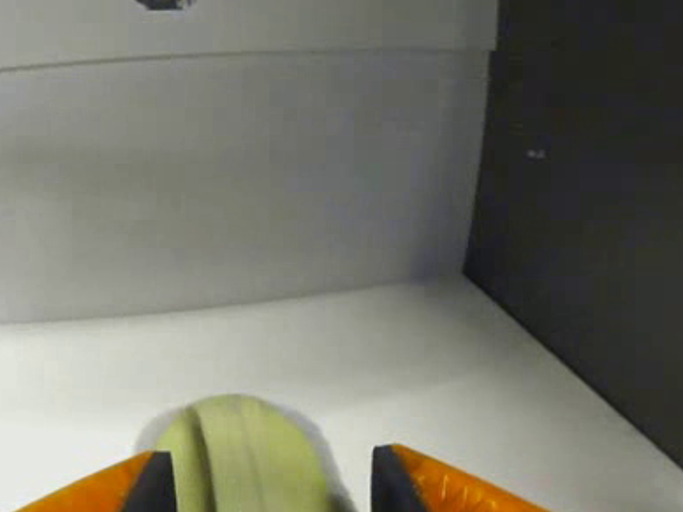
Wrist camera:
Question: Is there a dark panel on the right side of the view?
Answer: Yes, there is.

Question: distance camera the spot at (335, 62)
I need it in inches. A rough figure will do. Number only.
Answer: 11

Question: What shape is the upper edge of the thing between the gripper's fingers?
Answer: Its upper edge is rounded, like a dome.

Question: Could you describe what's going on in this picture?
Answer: A gripper with orange and dark fingertips reaches toward a pale green, rounded object on a white surface. Behind it is a plain greyish-white panel, and a dark panel stands on the right. The rest of the white surface looks mostly empty.

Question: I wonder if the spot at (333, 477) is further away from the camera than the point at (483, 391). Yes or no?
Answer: No

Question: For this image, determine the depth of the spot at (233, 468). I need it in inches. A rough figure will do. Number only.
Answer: 7

